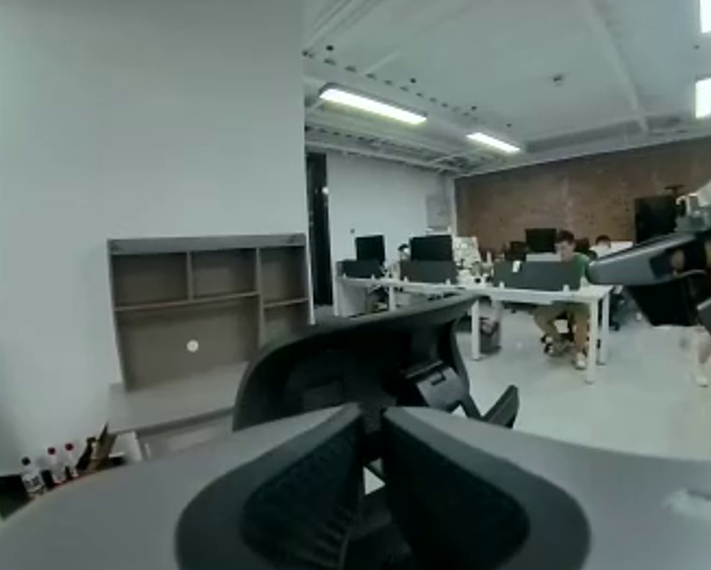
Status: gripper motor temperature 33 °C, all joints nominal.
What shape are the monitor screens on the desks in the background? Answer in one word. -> Rectangular
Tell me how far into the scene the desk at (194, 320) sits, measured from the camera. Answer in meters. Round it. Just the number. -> 1.5
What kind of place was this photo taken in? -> An open-plan office
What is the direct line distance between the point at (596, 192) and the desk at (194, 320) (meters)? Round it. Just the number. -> 5.5
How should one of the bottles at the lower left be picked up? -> Grip it gently around its body, keeping it upright
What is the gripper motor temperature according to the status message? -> The gripper motor temperature is 33 °C.
